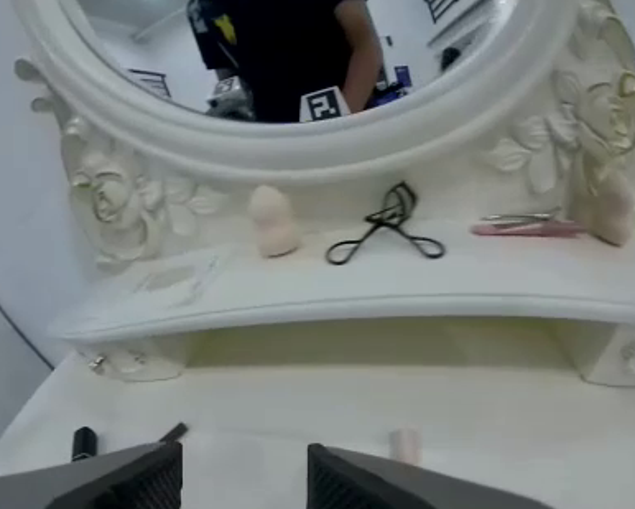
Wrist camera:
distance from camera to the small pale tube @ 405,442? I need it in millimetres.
141 mm
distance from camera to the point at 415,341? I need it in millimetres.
224 mm
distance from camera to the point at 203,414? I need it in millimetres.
175 mm
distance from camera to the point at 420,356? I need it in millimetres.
208 mm
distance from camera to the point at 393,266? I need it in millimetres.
175 mm
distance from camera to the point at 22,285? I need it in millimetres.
396 mm
